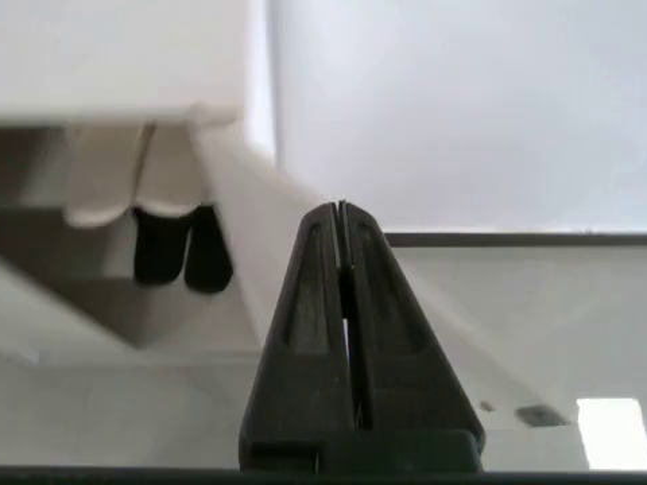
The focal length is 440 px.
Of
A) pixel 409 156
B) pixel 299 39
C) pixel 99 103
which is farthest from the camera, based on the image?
pixel 409 156

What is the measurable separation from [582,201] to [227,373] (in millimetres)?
852

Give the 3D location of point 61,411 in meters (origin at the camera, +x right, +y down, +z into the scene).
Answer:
(-0.582, 0.376, 0.949)

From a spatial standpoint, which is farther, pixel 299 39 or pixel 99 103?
pixel 299 39

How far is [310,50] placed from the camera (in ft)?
1.97

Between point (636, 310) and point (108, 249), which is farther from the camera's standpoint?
point (636, 310)

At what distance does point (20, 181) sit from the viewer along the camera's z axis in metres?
0.47

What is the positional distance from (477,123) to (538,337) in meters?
0.55

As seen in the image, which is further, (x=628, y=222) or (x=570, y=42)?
(x=628, y=222)

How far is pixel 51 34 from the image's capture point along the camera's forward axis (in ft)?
0.90

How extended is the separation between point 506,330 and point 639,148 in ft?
1.50

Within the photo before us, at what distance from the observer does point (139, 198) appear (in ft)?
1.51

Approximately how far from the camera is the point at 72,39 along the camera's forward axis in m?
0.27

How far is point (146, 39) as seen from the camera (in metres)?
0.27

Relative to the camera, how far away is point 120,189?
18.14 inches

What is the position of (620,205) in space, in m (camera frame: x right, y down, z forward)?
(0.631, -0.079, 0.954)

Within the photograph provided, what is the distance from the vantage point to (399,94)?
67.6cm

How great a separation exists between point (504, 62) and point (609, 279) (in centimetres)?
69.8

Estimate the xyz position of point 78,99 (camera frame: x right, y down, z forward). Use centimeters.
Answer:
(-14.7, -8.6, 25.7)

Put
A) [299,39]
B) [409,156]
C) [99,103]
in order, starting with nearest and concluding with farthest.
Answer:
[99,103] < [299,39] < [409,156]

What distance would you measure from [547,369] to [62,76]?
1041 mm

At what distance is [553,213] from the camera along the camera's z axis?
98.7 centimetres

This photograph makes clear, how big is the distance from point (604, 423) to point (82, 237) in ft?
3.57
